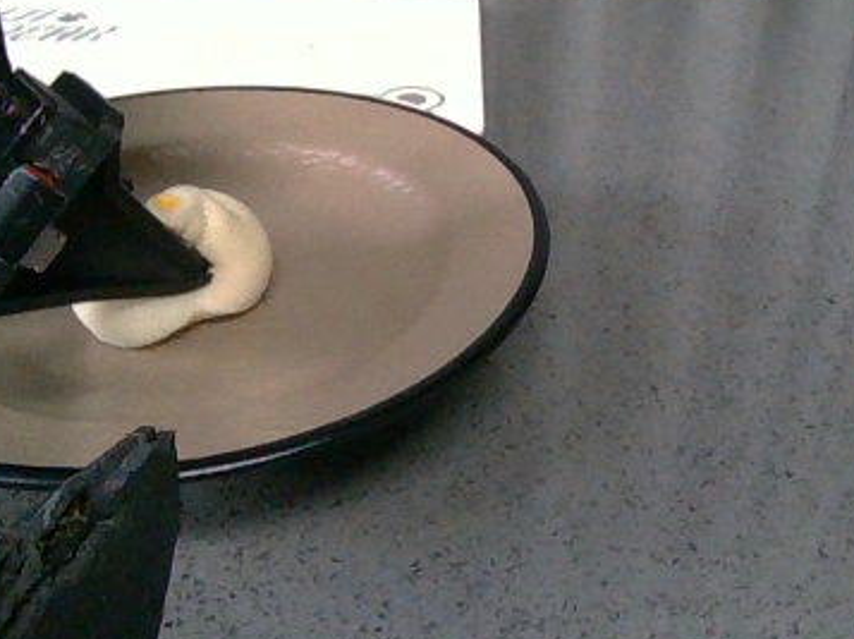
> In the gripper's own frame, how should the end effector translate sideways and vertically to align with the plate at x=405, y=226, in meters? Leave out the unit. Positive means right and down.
-0.031, 0.093
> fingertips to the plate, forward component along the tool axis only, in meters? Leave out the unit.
0.218
